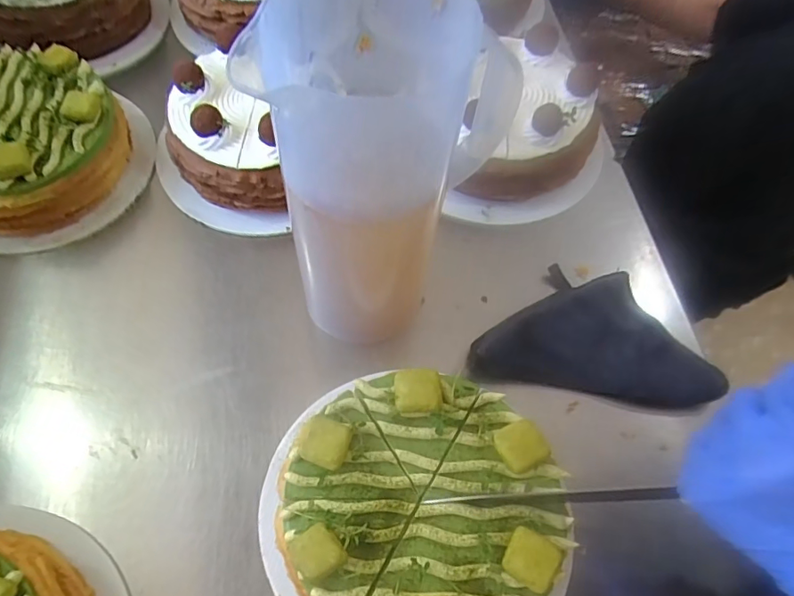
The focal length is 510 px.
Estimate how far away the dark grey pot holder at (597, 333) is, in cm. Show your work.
Edge pixels: (471, 342), (729, 384)
True span ≈ 21.0 cm
Apparent span = √((729 - 471)² + (384 - 342)²) = 261 px
Distance = focal length · true span / apparent span = 510 · 21.0 / 261 = 41.0 cm
